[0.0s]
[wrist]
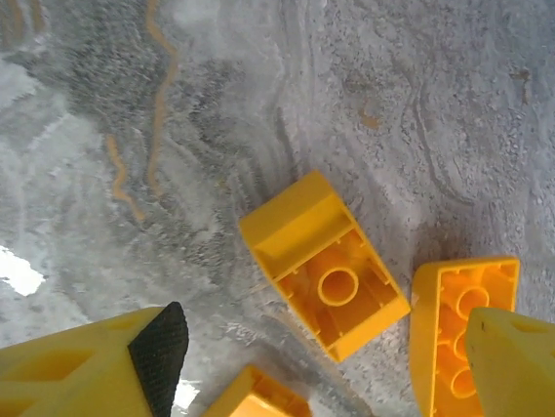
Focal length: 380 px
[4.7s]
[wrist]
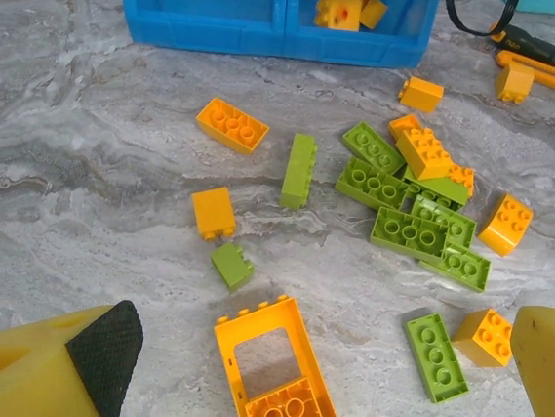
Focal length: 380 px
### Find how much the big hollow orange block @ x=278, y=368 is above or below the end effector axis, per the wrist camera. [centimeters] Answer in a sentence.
According to the wrist camera, the big hollow orange block @ x=278, y=368 sits relative to the claw's center line at 19.0 centimeters down.

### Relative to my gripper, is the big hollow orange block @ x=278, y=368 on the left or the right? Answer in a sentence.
The big hollow orange block @ x=278, y=368 is positioned to the gripper's left.

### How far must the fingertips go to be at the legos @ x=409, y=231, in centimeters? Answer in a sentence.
From the end effector fingertips to the legos @ x=409, y=231 it is 26.7 centimeters.

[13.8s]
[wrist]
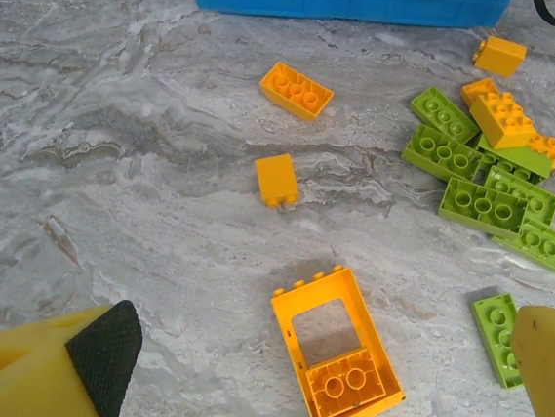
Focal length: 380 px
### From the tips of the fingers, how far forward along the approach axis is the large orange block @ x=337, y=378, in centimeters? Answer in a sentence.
Along where the gripper points, the separation between its tips and the large orange block @ x=337, y=378 is 10.9 centimeters.

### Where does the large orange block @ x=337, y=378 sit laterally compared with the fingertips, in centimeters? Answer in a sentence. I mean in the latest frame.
The left/right gap between the gripper fingers and the large orange block @ x=337, y=378 measures 1.1 centimeters to the right.

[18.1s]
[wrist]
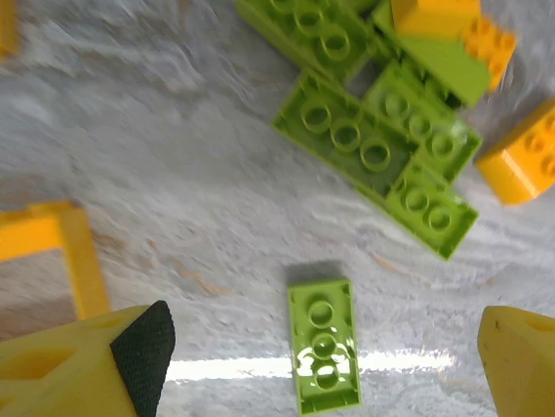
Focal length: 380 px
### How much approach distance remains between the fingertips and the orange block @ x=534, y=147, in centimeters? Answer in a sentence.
The gripper's remaining advance to be level with the orange block @ x=534, y=147 is 12.1 centimeters.

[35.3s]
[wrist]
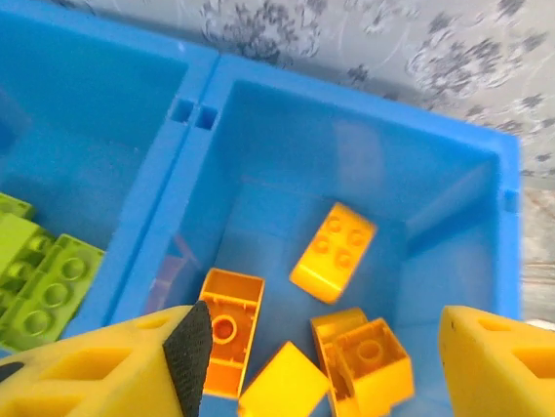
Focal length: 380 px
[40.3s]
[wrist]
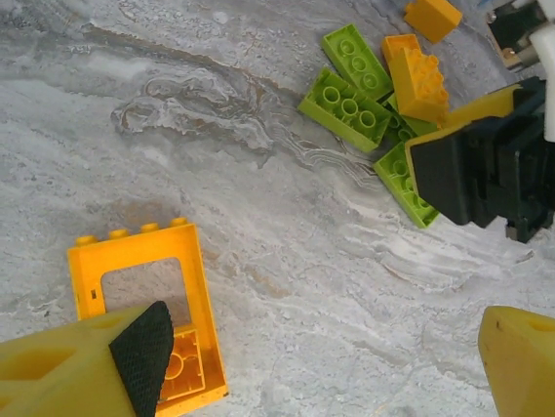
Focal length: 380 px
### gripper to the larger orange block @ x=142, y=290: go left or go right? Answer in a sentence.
Horizontally, the larger orange block @ x=142, y=290 is offset from the gripper to the left.

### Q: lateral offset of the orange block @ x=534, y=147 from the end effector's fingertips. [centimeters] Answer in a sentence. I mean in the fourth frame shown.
The lateral shift required before the jaws line up with the orange block @ x=534, y=147 is 11.2 centimeters to the right.

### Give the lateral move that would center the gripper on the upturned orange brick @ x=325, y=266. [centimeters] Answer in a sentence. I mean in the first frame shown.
The left-right offset of the upturned orange brick @ x=325, y=266 with respect to the end effector is 0.1 centimeters to the right.

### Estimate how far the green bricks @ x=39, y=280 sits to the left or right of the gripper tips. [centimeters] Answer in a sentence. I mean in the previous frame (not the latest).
The TCP must translate sideways to align with the green bricks @ x=39, y=280, by 16.1 centimeters to the left.

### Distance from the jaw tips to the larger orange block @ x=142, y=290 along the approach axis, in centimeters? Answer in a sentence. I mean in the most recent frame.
For the fingertips to be even with the larger orange block @ x=142, y=290, the arm must advance 10.8 centimeters.

